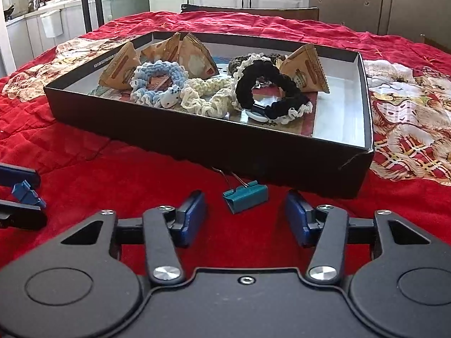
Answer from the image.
Right or left: which direction should I push the red quilted cloth @ x=89, y=173 to close its gap with the photo's centre line? right
If this photo were printed on thin paper and viewed through the back against a light, would the black scrunchie @ x=294, y=98 appear to the left or right of the blue scrunchie @ x=167, y=98? left
When the wrist drifts left in the image from above the black scrunchie @ x=294, y=98, is it going away from or toward the blue scrunchie @ x=167, y=98? toward
